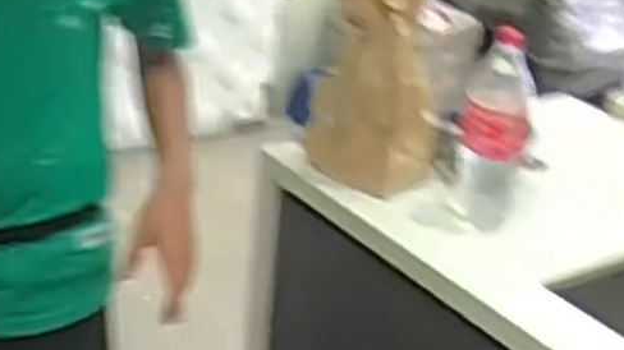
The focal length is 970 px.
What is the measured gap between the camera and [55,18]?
1205mm

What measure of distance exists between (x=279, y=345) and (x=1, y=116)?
75.0 cm

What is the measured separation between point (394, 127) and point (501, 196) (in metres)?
0.217

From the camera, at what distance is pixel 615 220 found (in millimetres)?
1583

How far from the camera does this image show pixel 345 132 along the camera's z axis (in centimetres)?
156.8

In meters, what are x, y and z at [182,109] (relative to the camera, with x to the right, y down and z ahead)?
(-0.178, -0.091, 1.340)

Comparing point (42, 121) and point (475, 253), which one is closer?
point (42, 121)

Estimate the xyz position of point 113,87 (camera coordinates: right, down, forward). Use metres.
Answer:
(-0.287, -0.126, 1.408)

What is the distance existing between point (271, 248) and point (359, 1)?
0.527m

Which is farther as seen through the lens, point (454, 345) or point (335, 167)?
point (335, 167)

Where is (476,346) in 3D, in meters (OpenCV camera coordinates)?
(0.220, 0.231, 1.294)

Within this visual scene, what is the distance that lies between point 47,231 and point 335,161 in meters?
0.505

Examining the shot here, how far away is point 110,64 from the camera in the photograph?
1400mm

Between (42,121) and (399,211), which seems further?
(399,211)

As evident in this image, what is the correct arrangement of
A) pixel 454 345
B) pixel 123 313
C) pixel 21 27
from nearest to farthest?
pixel 21 27, pixel 454 345, pixel 123 313

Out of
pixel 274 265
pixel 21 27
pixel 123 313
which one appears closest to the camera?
pixel 21 27

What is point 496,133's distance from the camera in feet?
4.708

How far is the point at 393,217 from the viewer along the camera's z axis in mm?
1512

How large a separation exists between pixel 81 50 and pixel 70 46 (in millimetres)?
28

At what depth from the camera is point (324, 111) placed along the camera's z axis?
160.7 centimetres

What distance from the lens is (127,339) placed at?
205.0 centimetres

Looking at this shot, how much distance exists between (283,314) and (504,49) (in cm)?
67.2
